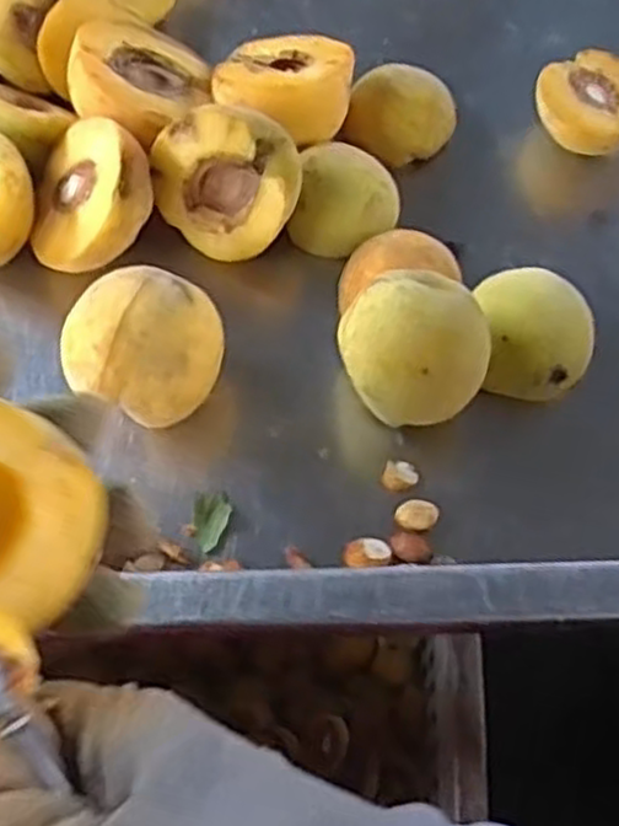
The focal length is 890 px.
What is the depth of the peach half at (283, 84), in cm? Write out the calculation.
Edges: (211, 87), (351, 87)
Real span: about 7.3 cm
Span in the image = 351 - 211 = 140 px
Depth = focal length * real span / span in the image = 890 * 7.3 / 140 = 46.4 cm
